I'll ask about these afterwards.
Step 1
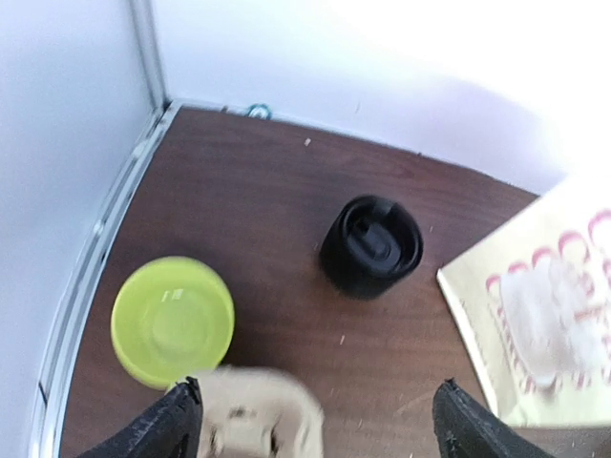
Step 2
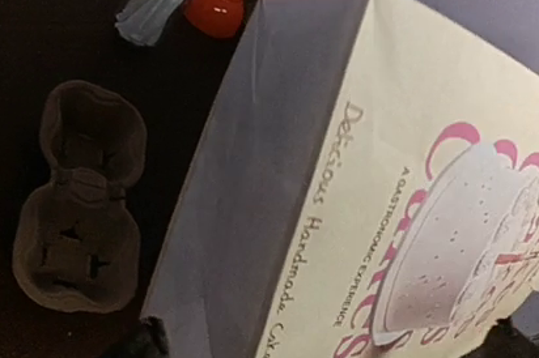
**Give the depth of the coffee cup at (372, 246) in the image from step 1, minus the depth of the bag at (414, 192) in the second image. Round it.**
16 cm

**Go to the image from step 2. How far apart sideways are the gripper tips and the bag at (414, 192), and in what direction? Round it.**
3 cm right

